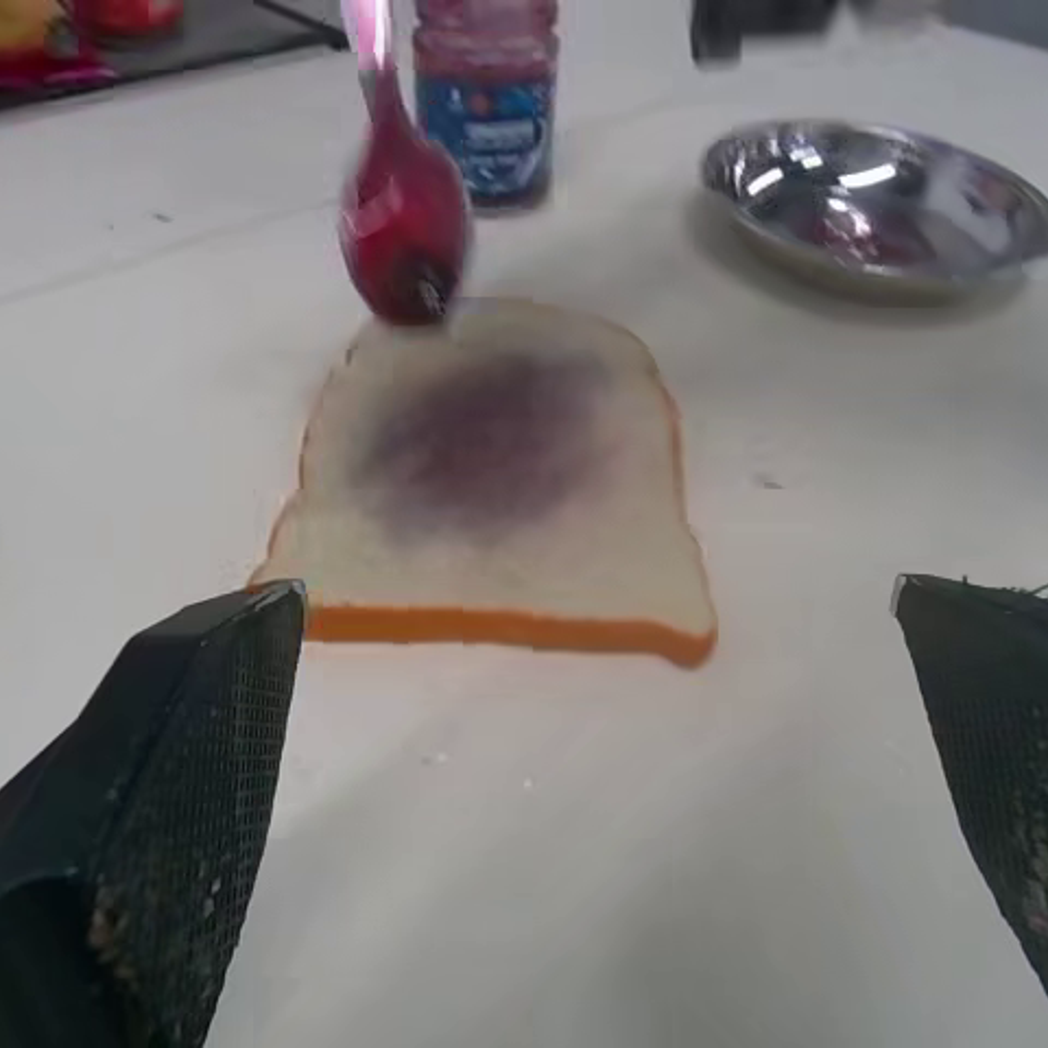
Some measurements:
<question>4.6 cm: is the bread slice wider than that?
1) Yes
2) No</question>
<answer>1</answer>
<question>Compute the depth of the bread slice in camera coordinates.
1) 22.1 cm
2) 47.5 cm</question>
<answer>1</answer>
<question>Distance from the bread slice at [492, 492] to the spoon at [405, 228]?
1) 15.2 cm
2) 7.7 cm</question>
<answer>2</answer>
